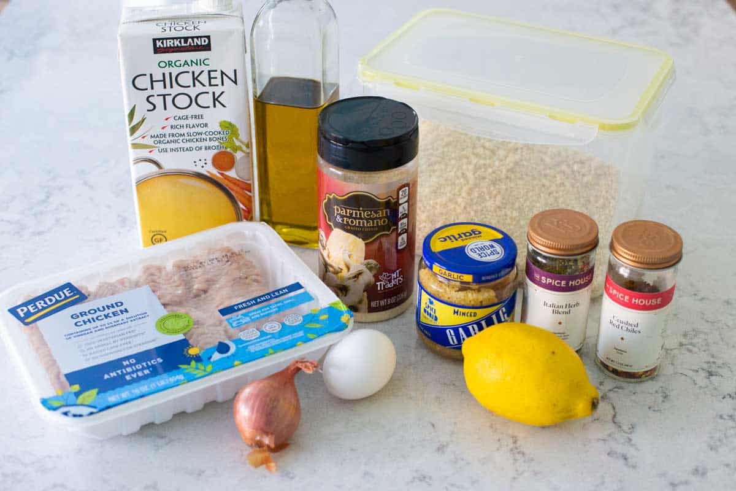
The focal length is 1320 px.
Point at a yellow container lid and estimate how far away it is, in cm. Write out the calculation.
Position in the image: (522, 69)
Endpoints: (374, 48), (667, 86)
Size in the image = √((667 − 374)² + (86 − 48)²) = 295 px
True size ≈ 21.6 cm
Distance from the camera = focal length × true size / size in the image = 1320 × 21.6 / 295 = 96.7 cm
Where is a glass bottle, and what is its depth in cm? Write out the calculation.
Position in the image: (636, 298)
Endpoints: (623, 379), (650, 221)
Size in the image = √((650 − 623)² + (379 − 221)²) = 160 px
True size ≈ 10.2 cm
Distance from the camera = focal length × true size / size in the image = 1320 × 10.2 / 160 = 84.1 cm
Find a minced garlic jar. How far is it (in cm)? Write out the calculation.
Position in the image: (463, 284)
Endpoints: (438, 353), (486, 225)
Size in the image = √((486 − 438)² + (353 − 225)²) = 137 px
True size ≈ 9.0 cm
Distance from the camera = focal length × true size / size in the image = 1320 × 9.0 / 137 = 86.7 cm
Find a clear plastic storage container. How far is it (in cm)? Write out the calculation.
Position in the image: (522, 119)
Endpoints: (358, 75), (650, 152)
Size in the image = √((650 − 358)² + (152 − 75)²) = 302 px
True size ≈ 21.6 cm
Distance from the camera = focal length × true size / size in the image = 1320 × 21.6 / 302 = 94.4 cm
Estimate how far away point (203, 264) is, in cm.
93.1
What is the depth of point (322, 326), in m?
0.864
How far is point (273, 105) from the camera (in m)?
0.946
